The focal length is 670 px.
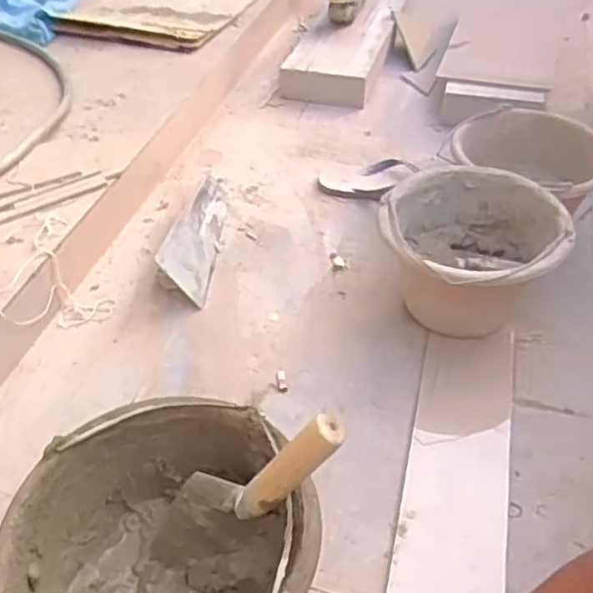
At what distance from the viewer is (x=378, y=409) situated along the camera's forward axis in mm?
905

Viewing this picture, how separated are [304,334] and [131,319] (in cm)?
26.1

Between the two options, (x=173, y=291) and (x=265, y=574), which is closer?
(x=265, y=574)

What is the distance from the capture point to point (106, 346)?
959 millimetres

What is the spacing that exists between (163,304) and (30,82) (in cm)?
65.2

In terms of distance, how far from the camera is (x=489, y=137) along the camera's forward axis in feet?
3.840

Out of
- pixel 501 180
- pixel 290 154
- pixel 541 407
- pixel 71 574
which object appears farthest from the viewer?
pixel 290 154

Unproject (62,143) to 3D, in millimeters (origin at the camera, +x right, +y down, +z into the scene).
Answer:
(-418, -273, 1170)

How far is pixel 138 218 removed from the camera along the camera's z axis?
117.1 cm

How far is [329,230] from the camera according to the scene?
1131mm

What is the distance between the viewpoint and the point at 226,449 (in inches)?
26.93

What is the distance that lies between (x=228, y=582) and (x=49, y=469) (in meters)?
0.202

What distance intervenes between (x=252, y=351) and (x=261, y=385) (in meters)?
0.064

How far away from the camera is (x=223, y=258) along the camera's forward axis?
1088mm

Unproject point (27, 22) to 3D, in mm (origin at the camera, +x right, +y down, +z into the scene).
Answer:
(-610, -622, 1480)

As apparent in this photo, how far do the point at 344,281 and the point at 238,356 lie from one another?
0.727 ft

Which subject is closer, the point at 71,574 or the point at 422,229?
the point at 71,574

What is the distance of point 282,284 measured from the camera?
3.444 ft

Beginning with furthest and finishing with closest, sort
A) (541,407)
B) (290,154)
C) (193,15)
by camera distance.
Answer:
(193,15), (290,154), (541,407)

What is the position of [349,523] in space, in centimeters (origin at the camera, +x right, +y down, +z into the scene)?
(6.0, 26.2, 77.8)

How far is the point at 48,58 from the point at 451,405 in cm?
108.1

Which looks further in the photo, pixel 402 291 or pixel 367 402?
pixel 402 291

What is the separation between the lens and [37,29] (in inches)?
57.68
